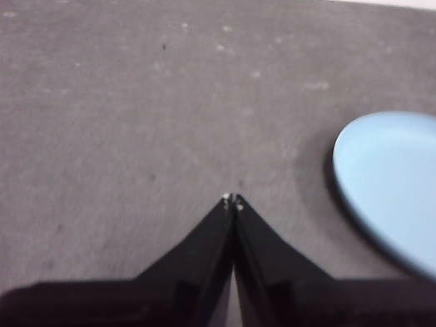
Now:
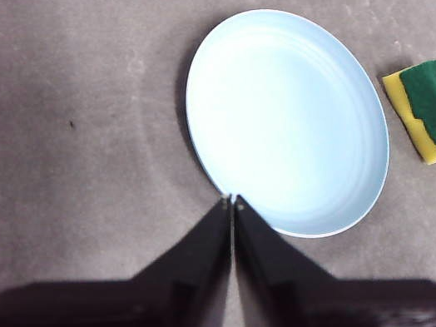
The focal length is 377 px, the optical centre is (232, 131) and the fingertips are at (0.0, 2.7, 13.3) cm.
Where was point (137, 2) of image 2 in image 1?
[289, 118]
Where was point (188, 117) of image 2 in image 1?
[340, 183]
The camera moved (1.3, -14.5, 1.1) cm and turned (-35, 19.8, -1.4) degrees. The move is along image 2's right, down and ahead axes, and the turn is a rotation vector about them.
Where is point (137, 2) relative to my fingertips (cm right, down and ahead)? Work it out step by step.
Match in image 1: (289, 118)
Lens distortion: small
With the camera's turn undone = (289, 118) rotated by (35, -19.8, 1.4) degrees = (154, -157)
Disparity in y = -157 - 2 = -159 px
Pixels from centre = -157 - 131 = -288 px
Depth = (focal length * move down - pixels from centre * move ahead) / disparity = (377 * (-14.5) - (-288) * 1.1) / (-159) = (-5466.5 - (-316.8)) / (-159) = -5149.7 / (-159) = 32.4 cm
Right of the camera = (x - centre x) * depth / focal length = (137 - 232) * 32.4 / 377 = -8.2 cm
Down from the camera = (y - centre y) * depth / focal length = (2 - 131) * 32.4 / 377 = -11.1 cm
Offset = (right, down, depth) - fingertips = (-8.2, -11.1, 32.4) - (0.0, 2.7, 13.3) = (-8.2, -13.8, 19.1) cm
If I closed now, would that point be between the fingertips? no
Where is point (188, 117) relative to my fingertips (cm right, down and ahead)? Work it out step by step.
Match in image 1: (340, 183)
Lens distortion: small
With the camera's turn undone = (340, 183) rotated by (35, -19.8, 1.4) degrees = (209, -61)
Disparity in y = -61 - 117 = -178 px
Pixels from centre = -61 - 131 = -192 px
Depth = (focal length * move down - pixels from centre * move ahead) / disparity = (377 * (-14.5) - (-192) * 1.1) / (-178) = (-5466.5 - (-211.2)) / (-178) = -5255.3 / (-178) = 29.5 cm
Right of the camera = (x - centre x) * depth / focal length = (188 - 232) * 29.5 / 377 = -3.4 cm
Down from the camera = (y - centre y) * depth / focal length = (117 - 131) * 29.5 / 377 = -1.1 cm
Offset = (right, down, depth) - fingertips = (-3.4, -1.1, 29.5) - (0.0, 2.7, 13.3) = (-3.4, -3.8, 16.2) cm
If I closed now, would that point be between the fingertips? no
